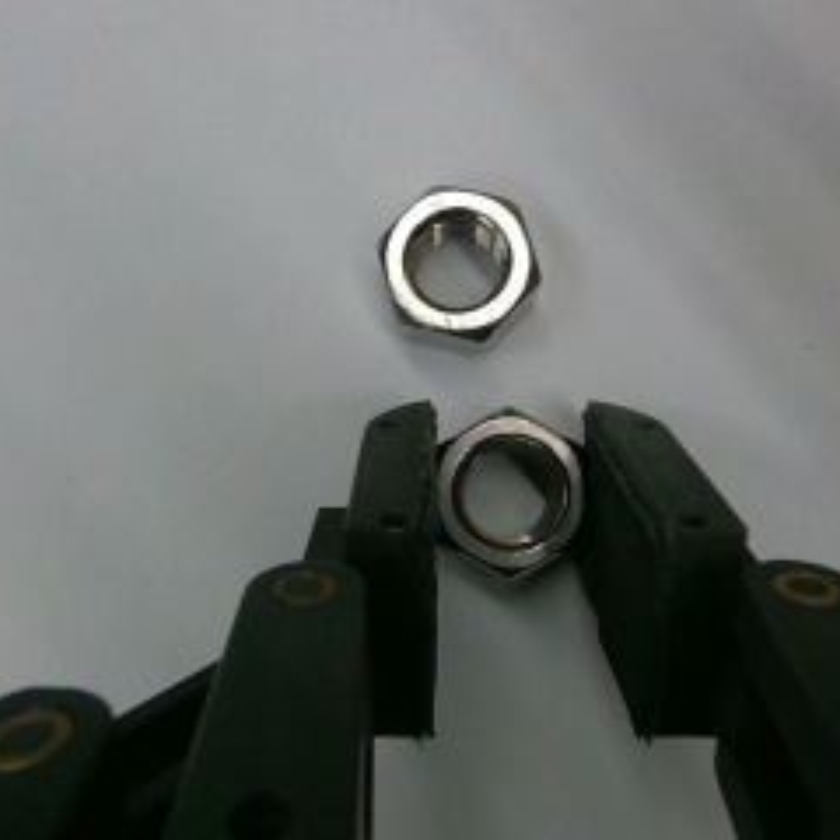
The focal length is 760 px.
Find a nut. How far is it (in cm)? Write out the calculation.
Location: (456, 215)
Edge pixels: (401, 324), (517, 208)
Size in pixels = √((517 − 401)² + (324 − 208)²) = 164 px
Real size ≈ 2.3 cm
Depth = focal length × real size / size in pixels = 760 × 2.3 / 164 = 10.7 cm
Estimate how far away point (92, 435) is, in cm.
11.7
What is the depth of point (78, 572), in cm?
11.5
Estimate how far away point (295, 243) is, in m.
0.119
